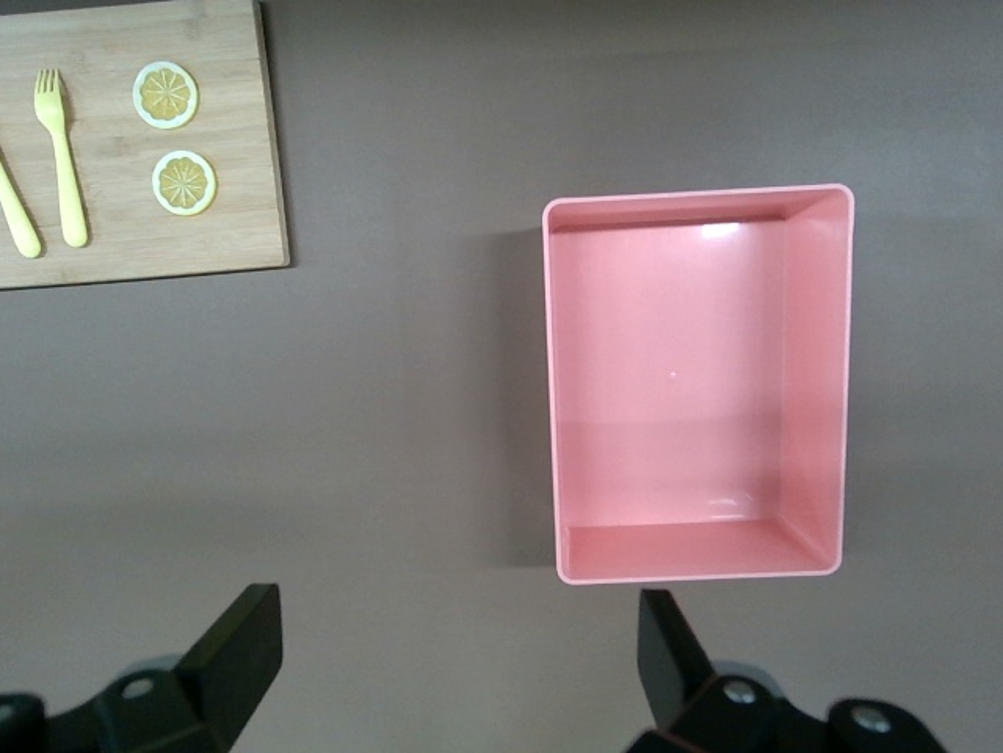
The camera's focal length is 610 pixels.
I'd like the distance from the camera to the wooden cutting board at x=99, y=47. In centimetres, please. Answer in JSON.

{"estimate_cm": 55.2}

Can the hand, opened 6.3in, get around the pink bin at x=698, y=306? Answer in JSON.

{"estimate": false}

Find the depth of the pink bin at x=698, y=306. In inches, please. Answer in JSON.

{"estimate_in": 22.8}

